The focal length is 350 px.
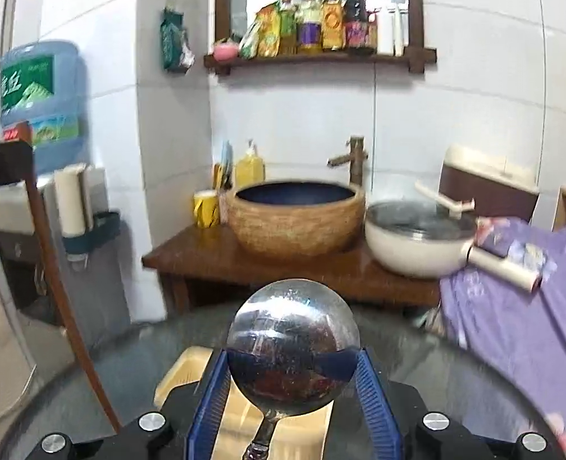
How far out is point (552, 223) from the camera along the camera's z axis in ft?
3.150

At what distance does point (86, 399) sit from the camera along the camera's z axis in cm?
41.4

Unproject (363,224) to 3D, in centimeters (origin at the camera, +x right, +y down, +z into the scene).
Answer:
(24.0, -1.9, 101.5)

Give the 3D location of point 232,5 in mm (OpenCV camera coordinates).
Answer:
(-189, -833, 1069)

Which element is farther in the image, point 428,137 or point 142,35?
point 428,137

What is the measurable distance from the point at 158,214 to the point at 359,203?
0.588 meters

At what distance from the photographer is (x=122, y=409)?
1.325 ft

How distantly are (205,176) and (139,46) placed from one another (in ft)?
1.801

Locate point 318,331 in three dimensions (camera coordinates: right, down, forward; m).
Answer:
(0.012, 0.033, 0.111)

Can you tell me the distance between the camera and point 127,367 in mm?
493

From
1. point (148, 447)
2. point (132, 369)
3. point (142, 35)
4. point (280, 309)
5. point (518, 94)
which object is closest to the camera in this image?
point (148, 447)

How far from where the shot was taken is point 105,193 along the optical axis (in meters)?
0.970

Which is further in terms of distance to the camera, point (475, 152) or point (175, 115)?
point (175, 115)

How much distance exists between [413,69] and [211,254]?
82.7cm

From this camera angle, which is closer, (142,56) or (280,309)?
(280,309)

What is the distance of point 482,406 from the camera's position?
0.381 metres

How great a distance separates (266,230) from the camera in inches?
32.25

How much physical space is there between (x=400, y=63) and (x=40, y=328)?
4.623 feet

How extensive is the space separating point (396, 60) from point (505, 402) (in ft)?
3.087

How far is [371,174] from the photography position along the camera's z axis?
1127 millimetres

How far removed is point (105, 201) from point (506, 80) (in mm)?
1336

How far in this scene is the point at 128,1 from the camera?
75.2cm

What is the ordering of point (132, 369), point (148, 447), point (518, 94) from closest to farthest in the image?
point (148, 447), point (132, 369), point (518, 94)
